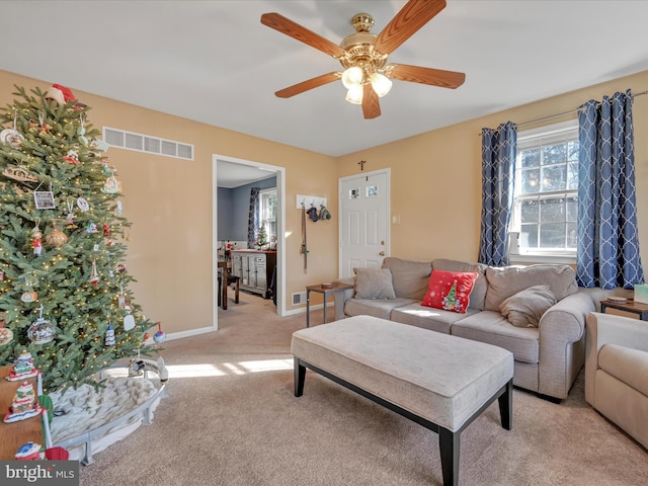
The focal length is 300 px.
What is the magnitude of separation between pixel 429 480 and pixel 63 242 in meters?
2.31

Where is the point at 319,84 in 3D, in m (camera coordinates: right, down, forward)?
(-0.03, -1.07, 2.04)

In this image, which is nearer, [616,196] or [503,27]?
[503,27]

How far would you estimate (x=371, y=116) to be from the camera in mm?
2354

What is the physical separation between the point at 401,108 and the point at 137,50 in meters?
2.42

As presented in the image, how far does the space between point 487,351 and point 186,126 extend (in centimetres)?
368

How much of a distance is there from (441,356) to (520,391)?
3.80ft

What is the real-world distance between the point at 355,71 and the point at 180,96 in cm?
199

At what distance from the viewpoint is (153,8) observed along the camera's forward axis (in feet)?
5.98

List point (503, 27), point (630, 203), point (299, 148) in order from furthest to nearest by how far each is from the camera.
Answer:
point (299, 148) → point (630, 203) → point (503, 27)

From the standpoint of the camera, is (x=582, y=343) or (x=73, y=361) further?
(x=582, y=343)

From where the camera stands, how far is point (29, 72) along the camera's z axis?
98.4 inches

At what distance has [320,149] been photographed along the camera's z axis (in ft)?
15.4

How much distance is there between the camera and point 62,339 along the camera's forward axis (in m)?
1.71

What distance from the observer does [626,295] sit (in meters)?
2.50

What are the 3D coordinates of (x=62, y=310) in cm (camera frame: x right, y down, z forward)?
(-152, 39, 175)

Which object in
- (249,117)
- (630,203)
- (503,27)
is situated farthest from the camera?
(249,117)

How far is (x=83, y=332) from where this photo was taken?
183cm

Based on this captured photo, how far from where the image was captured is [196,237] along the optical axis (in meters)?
3.62

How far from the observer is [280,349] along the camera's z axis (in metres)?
3.12

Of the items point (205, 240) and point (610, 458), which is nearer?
point (610, 458)

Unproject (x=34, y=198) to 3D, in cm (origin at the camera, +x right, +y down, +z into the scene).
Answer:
(-161, -24, 167)

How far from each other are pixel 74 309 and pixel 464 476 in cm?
228
